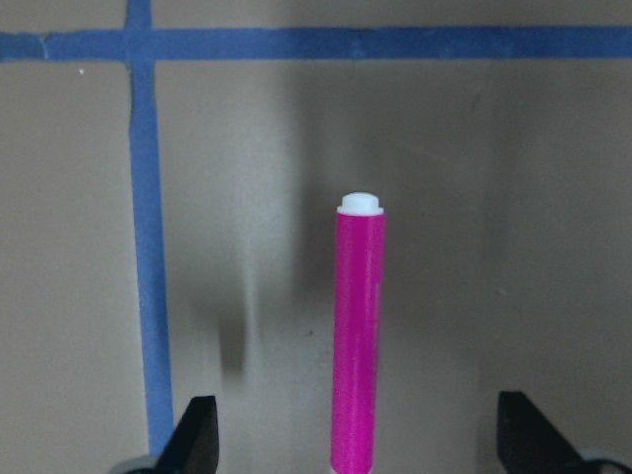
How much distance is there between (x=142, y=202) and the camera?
0.160 meters

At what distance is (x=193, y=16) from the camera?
149 mm

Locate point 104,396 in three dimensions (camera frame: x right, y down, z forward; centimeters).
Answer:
(-7.8, 5.9, 17.2)

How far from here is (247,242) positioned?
0.161m

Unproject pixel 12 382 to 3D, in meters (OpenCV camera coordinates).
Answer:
(-0.113, 0.054, 0.172)

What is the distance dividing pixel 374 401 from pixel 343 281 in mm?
49

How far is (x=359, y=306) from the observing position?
156 millimetres

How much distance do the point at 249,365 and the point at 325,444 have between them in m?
0.042

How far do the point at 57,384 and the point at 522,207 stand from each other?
17.9 cm

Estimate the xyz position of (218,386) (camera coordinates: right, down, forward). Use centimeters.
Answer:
(-3.6, 5.5, 17.1)

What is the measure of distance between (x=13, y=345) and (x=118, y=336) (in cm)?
3.9

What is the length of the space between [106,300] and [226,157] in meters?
0.067

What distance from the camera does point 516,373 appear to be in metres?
0.168

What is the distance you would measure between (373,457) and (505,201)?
10.6 centimetres

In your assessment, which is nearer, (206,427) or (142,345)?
(206,427)

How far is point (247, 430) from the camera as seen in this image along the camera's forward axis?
17.4cm

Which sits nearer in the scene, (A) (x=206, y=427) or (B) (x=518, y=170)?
(A) (x=206, y=427)

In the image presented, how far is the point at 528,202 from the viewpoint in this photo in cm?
15.7

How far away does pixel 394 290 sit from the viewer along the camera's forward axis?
0.536ft

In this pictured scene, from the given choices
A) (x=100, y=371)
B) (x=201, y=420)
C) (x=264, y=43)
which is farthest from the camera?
(x=100, y=371)

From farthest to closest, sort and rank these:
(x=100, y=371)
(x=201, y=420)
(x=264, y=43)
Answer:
1. (x=100, y=371)
2. (x=264, y=43)
3. (x=201, y=420)

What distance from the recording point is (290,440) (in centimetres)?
17.4
